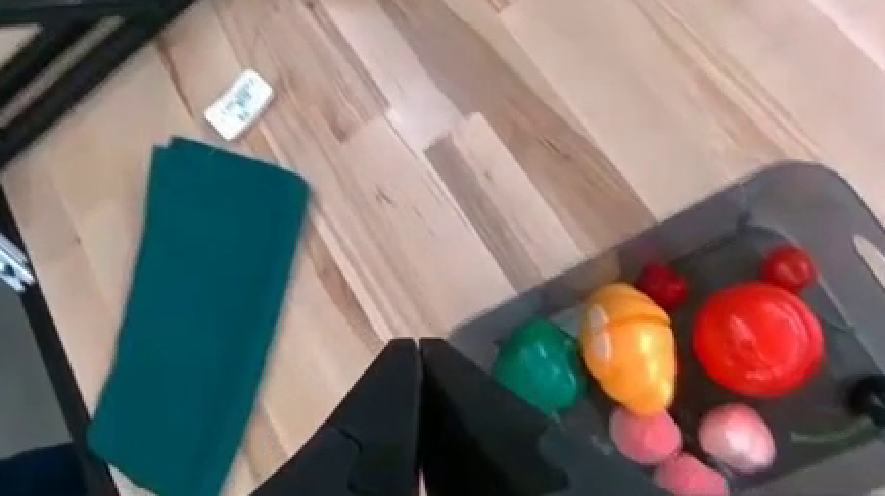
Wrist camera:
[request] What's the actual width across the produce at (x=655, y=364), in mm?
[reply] My estimate is 44 mm.
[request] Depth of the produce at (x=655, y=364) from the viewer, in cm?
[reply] 31.7 cm or so.
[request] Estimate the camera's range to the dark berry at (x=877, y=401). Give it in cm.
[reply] I'd say 30.7 cm.
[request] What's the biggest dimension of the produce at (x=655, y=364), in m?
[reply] 0.062 m end to end.
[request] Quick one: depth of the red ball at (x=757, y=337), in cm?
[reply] Close to 30.7 cm.
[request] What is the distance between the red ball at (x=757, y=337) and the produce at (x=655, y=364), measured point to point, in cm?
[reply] Approximately 4.7 cm.
